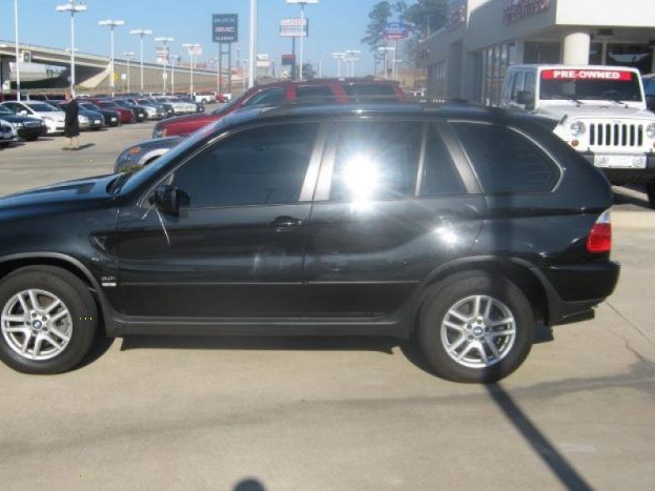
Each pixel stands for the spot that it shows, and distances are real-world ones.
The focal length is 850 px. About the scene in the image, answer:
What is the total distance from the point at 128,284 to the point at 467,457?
239 centimetres

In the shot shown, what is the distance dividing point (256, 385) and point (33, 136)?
2913cm

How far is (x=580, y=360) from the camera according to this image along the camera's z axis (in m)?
6.17

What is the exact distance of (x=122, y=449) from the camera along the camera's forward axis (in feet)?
15.0

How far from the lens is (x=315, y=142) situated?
5.59 m

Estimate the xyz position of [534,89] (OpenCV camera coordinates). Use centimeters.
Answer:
(328, -247, 1376)

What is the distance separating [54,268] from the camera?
5472 millimetres

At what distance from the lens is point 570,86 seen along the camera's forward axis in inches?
544

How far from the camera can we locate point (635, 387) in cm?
562

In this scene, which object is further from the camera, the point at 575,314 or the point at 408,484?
the point at 575,314

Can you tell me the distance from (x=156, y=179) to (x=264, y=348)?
1.54 m

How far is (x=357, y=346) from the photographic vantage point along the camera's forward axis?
634 cm

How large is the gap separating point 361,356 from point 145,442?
76.5 inches

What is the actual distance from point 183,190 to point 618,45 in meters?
27.3

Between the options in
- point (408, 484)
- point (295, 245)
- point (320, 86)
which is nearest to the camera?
point (408, 484)

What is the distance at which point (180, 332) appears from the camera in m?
5.55

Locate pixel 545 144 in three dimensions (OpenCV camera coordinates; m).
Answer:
(1.44, -0.67, 5.72)

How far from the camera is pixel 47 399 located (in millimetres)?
5251

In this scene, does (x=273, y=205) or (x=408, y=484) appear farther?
(x=273, y=205)

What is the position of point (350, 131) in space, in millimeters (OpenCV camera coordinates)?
(150, -742, 5605)

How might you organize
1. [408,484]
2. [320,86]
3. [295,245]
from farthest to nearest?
[320,86]
[295,245]
[408,484]

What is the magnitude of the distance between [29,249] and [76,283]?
363 mm
